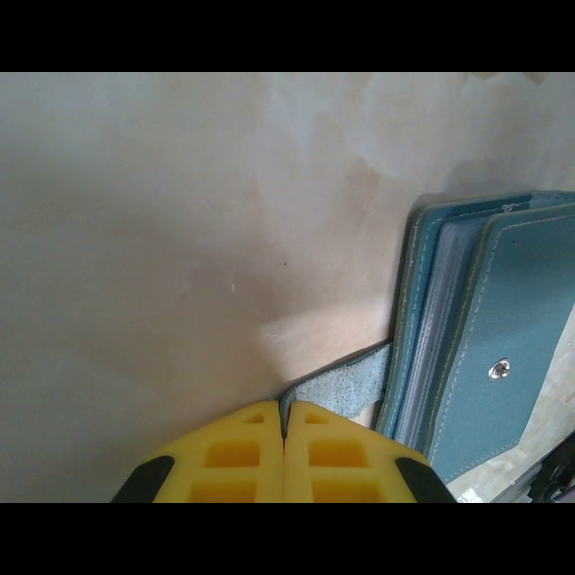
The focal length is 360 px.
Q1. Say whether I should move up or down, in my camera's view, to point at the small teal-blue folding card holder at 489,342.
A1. up

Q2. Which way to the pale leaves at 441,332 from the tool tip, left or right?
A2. right

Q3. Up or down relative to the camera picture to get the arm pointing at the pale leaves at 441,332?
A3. up

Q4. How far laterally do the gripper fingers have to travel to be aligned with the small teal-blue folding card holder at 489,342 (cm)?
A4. right by 6.1

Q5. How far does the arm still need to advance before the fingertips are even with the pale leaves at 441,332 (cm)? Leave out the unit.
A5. 1.4

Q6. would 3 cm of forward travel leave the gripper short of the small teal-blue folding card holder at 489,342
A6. no

